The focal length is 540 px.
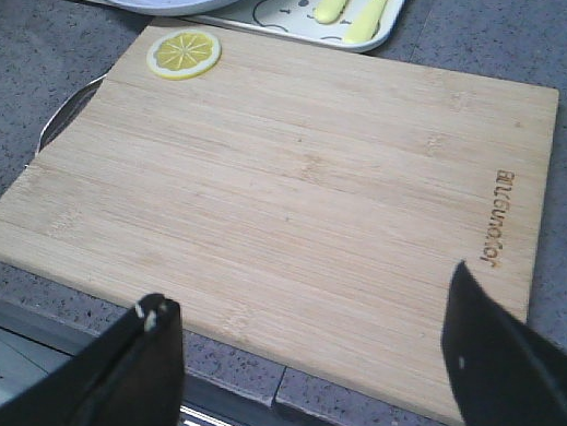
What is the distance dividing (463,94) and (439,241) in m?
0.124

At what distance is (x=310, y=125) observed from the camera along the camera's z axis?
37.4cm

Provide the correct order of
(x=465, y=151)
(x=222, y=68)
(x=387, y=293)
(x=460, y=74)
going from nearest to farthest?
(x=387, y=293) < (x=465, y=151) < (x=460, y=74) < (x=222, y=68)

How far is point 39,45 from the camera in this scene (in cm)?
46.6

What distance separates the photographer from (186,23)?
1.473 feet

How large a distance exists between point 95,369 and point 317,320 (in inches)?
8.56

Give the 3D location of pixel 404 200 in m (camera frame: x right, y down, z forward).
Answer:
(0.075, -0.008, 0.331)

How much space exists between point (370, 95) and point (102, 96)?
20.1 centimetres

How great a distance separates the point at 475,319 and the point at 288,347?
0.202m

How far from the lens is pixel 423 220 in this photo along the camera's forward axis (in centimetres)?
32.1

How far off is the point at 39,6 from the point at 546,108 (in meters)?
0.445

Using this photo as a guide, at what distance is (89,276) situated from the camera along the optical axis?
0.325 metres

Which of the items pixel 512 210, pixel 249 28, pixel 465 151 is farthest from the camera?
pixel 249 28

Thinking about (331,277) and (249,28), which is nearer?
(331,277)

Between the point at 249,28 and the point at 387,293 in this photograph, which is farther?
the point at 249,28

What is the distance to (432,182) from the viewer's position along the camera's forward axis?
1.103ft

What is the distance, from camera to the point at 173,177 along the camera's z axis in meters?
0.360

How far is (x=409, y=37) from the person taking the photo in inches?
17.35

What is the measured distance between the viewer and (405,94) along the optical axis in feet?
1.249

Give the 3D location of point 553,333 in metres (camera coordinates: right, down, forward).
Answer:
(0.145, 0.065, 0.293)

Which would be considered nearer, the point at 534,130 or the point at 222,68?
the point at 534,130

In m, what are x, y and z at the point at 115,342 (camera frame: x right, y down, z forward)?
(-0.028, 0.022, 0.093)

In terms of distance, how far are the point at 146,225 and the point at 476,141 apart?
0.220 m
